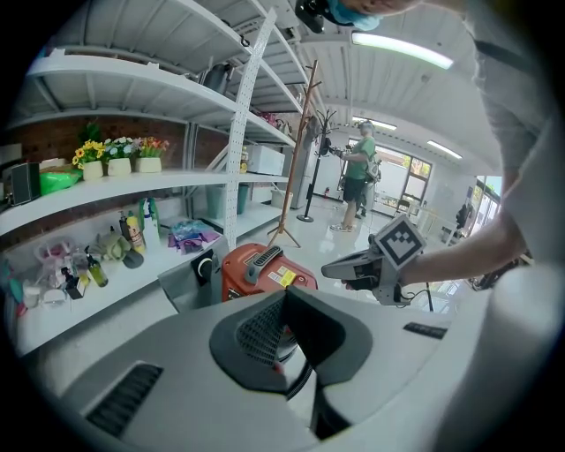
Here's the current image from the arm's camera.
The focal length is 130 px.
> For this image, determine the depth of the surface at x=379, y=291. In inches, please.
7.8 in
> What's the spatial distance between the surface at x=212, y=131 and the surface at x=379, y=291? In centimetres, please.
163.3 cm
